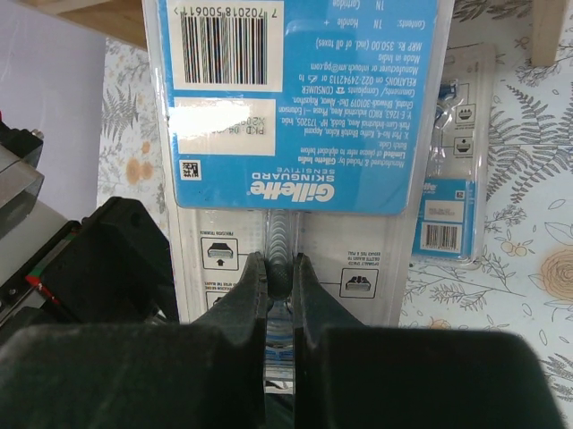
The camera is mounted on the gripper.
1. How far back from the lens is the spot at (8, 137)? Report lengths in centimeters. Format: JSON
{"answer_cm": 13.3}
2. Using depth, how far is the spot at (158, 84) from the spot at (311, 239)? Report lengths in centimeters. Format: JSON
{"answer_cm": 7.9}
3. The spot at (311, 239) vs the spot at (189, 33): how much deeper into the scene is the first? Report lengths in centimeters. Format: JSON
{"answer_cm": 4.2}
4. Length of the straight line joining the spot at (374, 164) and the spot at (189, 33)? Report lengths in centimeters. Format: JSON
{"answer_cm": 6.9}
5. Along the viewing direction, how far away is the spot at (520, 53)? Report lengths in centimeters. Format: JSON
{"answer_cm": 28.7}
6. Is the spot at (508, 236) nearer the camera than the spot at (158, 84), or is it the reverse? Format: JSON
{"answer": "spot at (158, 84)"}
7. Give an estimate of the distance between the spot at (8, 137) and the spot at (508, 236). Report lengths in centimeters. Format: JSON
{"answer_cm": 34.4}
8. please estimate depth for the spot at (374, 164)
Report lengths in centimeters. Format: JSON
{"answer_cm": 11.5}
